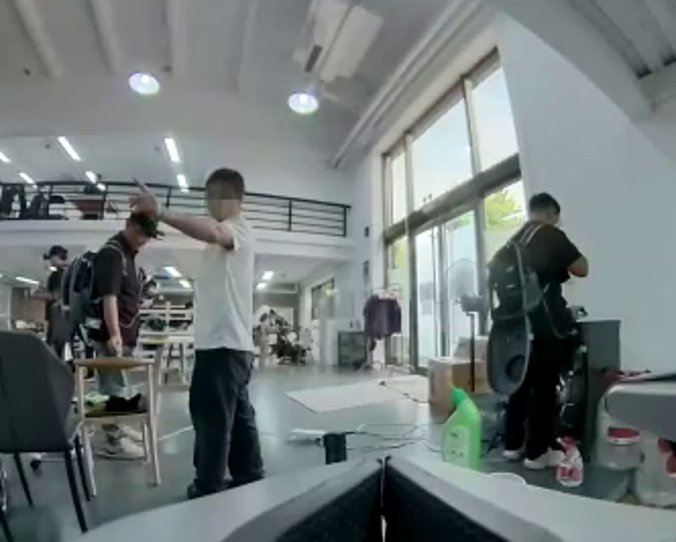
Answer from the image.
Input: Range to the surface at (284, 384) in centimeters? Just the number.
Output: 424
Input: Estimate depth: the surface at (581, 74). Measure in centimeters. Just the number.
Output: 199
Input: Depth estimate for the surface at (247, 314), please. Measure in centimeters. Just the number.
Output: 141
Input: Estimate depth: the surface at (314, 412). Measure in centimeters. Just the number.
Output: 282
Input: What depth would a depth sensor at the camera report for the surface at (463, 190) in centimeters? Just the number.
Output: 385
Input: How far off is the surface at (345, 443) from whoever took this picture in centimeters? Just the number.
Output: 51
Input: The surface at (247, 314) to the surface at (345, 443), how far in centimeters? Just the number.
Output: 99
